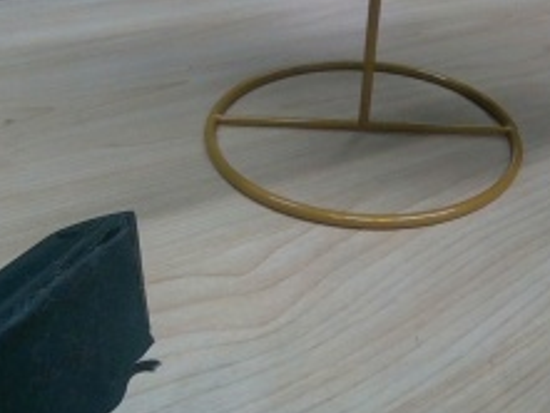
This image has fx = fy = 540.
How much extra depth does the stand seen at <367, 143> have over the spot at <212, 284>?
7.3 centimetres

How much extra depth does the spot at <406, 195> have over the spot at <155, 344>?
5.6 centimetres

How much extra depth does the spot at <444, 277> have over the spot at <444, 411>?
4.3 centimetres

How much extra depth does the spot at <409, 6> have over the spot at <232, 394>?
27.9 centimetres

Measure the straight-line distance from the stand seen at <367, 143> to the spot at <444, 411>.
15.1 centimetres

